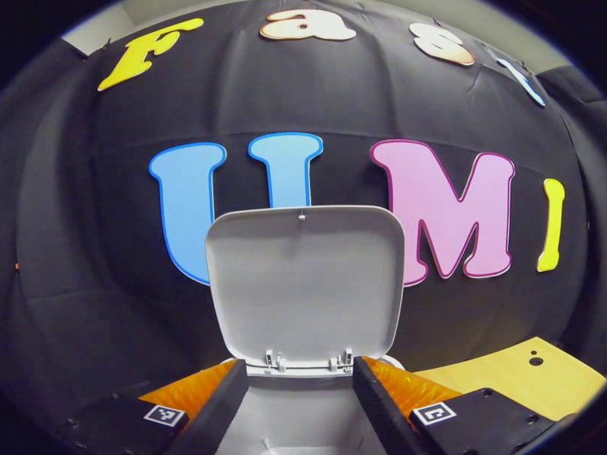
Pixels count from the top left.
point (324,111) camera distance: 40.2 centimeters
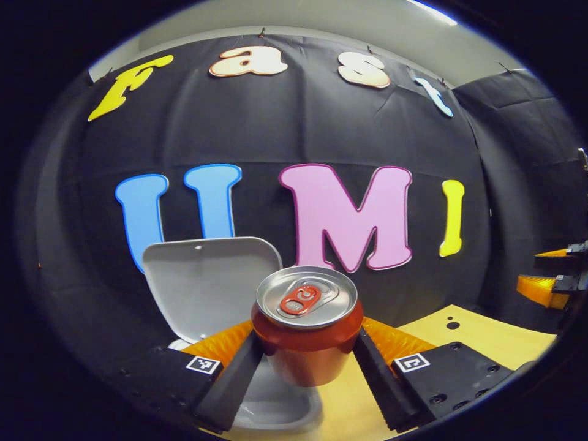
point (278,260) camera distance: 24.4 centimeters
